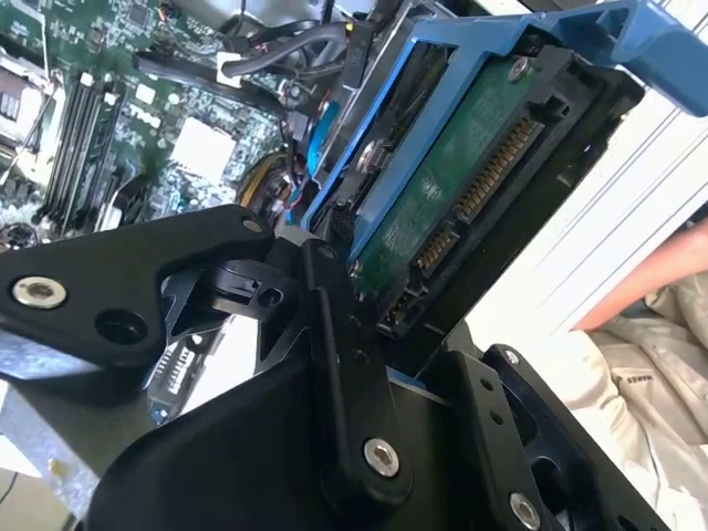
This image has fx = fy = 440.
Operator: How much farther than the spot at pixel (219, 291) is the spot at pixel (538, 256) from the camera?
(A) 16.5 cm (B) 35.8 cm
Robot: (B) 35.8 cm
Operator: Any idea how far the spot at pixel (543, 283) is from the spot at pixel (538, 256)?
(A) 8.0 cm (B) 3.7 cm
Robot: (B) 3.7 cm
Operator: What's the z-distance of the spot at pixel (120, 34) from the camera?
(A) 57.0 cm (B) 34.2 cm
Robot: (B) 34.2 cm
Operator: The spot at pixel (394, 428) and the spot at pixel (219, 291): distance?
(A) 5.3 cm (B) 19.5 cm (C) 10.1 cm (D) 2.7 cm
Robot: (A) 5.3 cm
Operator: How far from the spot at pixel (246, 29) is the spot at pixel (648, 318)?
(A) 633.1 cm (B) 141.2 cm (C) 66.7 cm (D) 299.0 cm
Robot: (C) 66.7 cm
Operator: What distance is the spot at pixel (394, 428) from the camera at?
(A) 11.8 cm (B) 7.0 cm (C) 2.4 cm (D) 4.1 cm
Robot: (B) 7.0 cm
Operator: Tell me the distance from the viewpoint to the spot at pixel (543, 283).
(A) 28.4 cm (B) 47.7 cm (C) 16.9 cm
Robot: (B) 47.7 cm
Operator: Compare the depth of the spot at pixel (246, 29) and the spot at pixel (648, 318); which is closer to the camera?
(A) the spot at pixel (246, 29) (B) the spot at pixel (648, 318)
Robot: (A) the spot at pixel (246, 29)
